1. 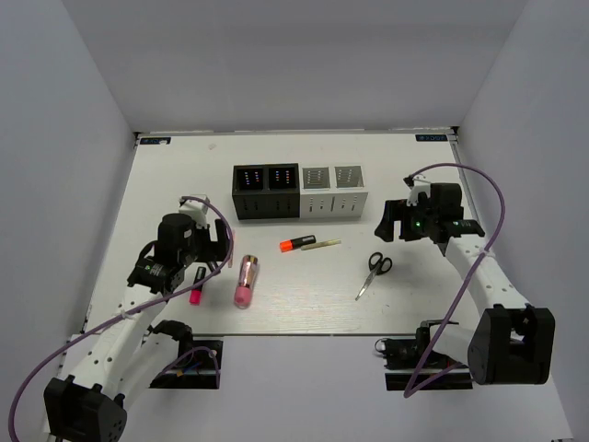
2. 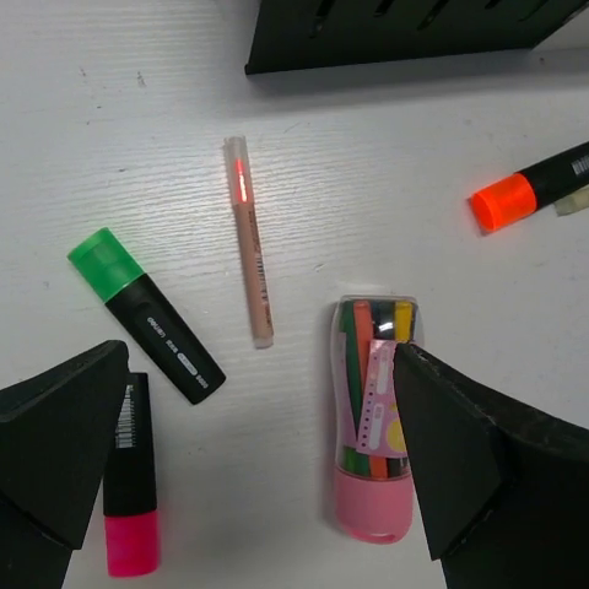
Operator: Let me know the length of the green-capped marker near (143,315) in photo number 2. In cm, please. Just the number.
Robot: 10.5
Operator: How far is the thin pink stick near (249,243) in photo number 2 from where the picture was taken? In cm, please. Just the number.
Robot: 26.8
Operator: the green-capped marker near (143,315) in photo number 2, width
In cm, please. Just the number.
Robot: 2.6
